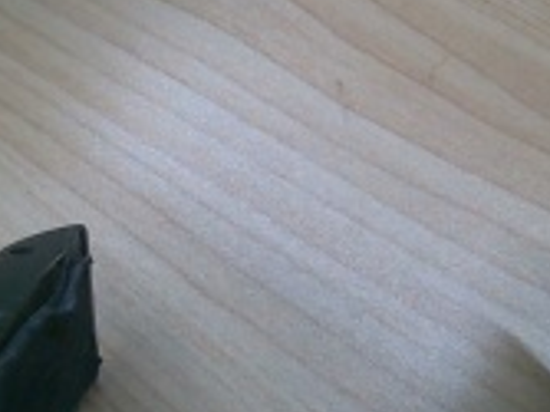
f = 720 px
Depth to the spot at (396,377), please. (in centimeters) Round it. roughly 11 centimeters
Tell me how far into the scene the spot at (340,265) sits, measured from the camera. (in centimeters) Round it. roughly 12 centimeters
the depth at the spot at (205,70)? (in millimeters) roughly 135 millimeters
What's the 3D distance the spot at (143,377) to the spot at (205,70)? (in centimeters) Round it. roughly 6 centimeters
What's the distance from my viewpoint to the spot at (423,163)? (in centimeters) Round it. roughly 13 centimeters
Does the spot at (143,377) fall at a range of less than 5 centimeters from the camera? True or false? false
